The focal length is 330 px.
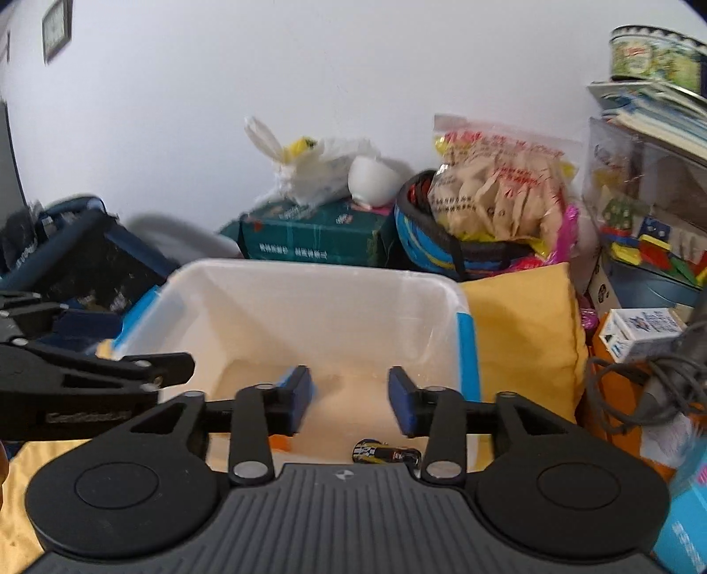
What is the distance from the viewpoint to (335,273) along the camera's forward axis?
0.284m

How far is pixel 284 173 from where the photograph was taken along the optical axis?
1.657 ft

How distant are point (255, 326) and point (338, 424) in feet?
0.441

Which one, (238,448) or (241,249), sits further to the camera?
(241,249)

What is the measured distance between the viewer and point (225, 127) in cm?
65.6

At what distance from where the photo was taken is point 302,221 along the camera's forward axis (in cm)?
53.2

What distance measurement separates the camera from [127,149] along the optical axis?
2.523 feet

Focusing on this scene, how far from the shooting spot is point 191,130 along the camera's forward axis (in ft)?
2.230

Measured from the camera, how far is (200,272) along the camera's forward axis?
30.6 centimetres

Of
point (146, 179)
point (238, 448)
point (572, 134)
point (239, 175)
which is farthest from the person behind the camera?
point (146, 179)

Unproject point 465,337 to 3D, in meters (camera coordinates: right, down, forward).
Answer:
(0.078, 0.027, 0.213)

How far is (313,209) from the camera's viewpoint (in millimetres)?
564

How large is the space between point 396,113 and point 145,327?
531mm

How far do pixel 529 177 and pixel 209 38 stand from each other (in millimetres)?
709

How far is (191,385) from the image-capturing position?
0.309 metres

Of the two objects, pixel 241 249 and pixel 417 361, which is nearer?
pixel 417 361

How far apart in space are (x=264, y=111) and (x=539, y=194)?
55.9 centimetres

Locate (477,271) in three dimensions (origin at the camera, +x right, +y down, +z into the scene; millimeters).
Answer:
(182, -38, 450)

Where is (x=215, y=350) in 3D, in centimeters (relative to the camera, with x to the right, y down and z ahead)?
(-15.3, 6.0, 35.1)

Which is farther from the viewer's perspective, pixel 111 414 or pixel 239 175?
pixel 239 175

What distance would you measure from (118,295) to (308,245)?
715 mm

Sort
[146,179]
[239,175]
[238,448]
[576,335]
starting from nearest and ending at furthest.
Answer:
[238,448], [576,335], [239,175], [146,179]

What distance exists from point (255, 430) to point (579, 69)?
25.36 inches
